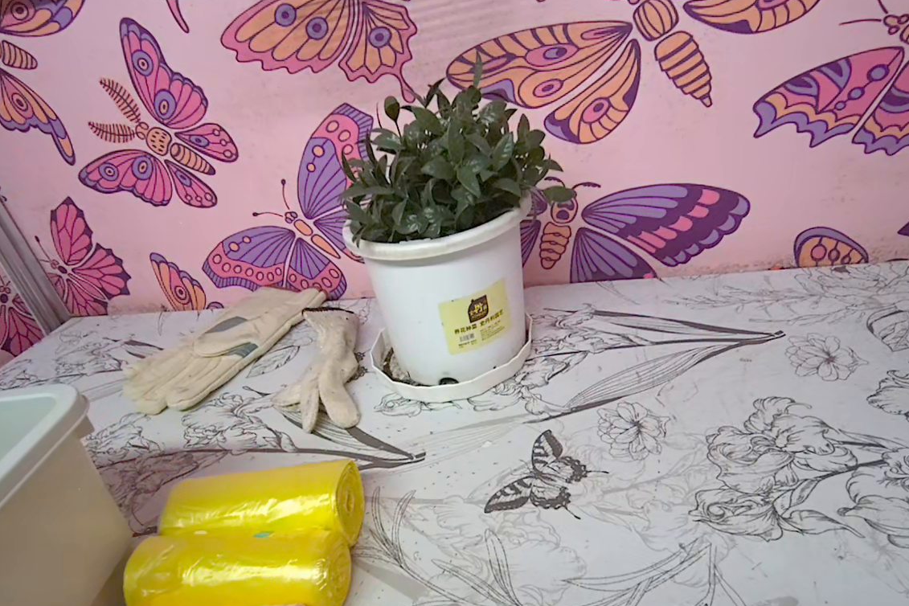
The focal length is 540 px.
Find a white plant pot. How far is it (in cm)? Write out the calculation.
Location: (445, 284)
Opposite edges: (381, 311), (523, 291)
Apparent size = √((523 - 381)² + (311 - 291)²) = 143 px
Real size ≈ 12.7 cm
Depth = focal length × real size / apparent size = 540 × 12.7 / 143 = 48.0 cm
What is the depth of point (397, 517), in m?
0.398
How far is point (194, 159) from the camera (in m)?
0.688
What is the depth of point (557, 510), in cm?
37.8
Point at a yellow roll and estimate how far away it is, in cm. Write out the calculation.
Location: (290, 498)
Opposite edges: (171, 492), (364, 503)
Apparent size = √((364 - 171)² + (503 - 492)²) = 193 px
Real size ≈ 13.7 cm
Depth = focal length × real size / apparent size = 540 × 13.7 / 193 = 38.3 cm
